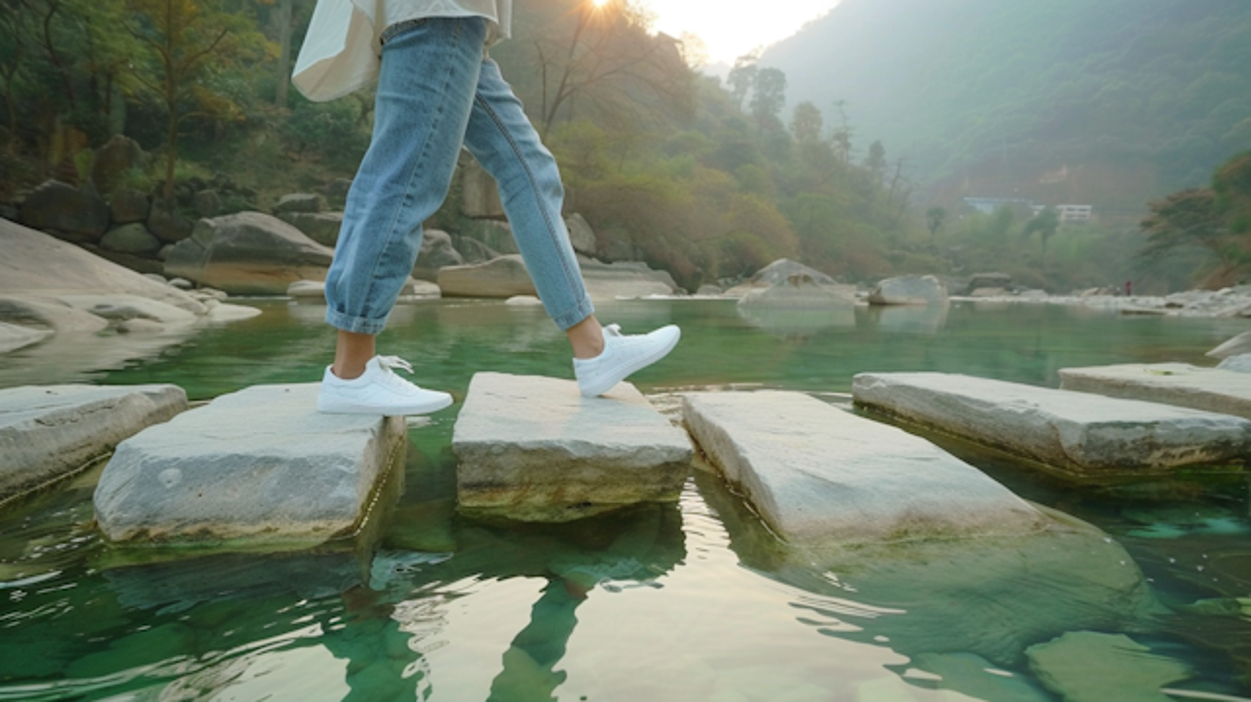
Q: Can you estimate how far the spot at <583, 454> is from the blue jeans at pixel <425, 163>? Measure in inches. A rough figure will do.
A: 25 inches.
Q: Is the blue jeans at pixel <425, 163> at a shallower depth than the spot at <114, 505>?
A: Nope.
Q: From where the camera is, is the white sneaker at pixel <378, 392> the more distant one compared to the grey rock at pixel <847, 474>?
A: Yep.
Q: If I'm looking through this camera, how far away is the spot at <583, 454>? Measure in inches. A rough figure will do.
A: 59 inches.
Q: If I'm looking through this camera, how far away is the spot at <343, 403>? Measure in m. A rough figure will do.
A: 1.69 metres.
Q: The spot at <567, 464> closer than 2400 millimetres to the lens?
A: Yep.
